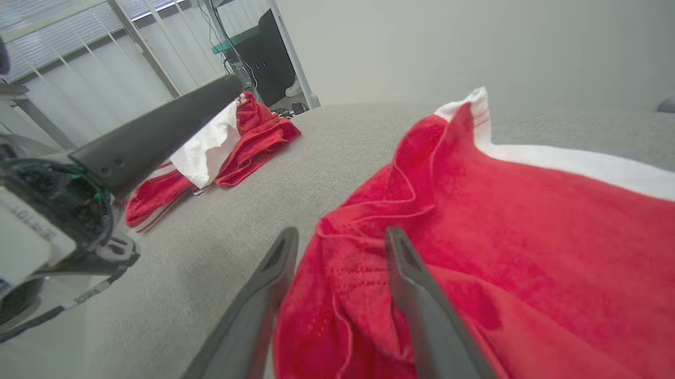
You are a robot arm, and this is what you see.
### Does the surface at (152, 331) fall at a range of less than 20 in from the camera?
Yes

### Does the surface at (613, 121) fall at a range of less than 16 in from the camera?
Yes

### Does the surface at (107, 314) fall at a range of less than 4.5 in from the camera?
No

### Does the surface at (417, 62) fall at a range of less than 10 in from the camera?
No

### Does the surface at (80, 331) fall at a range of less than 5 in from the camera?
No

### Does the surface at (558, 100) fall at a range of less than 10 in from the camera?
No

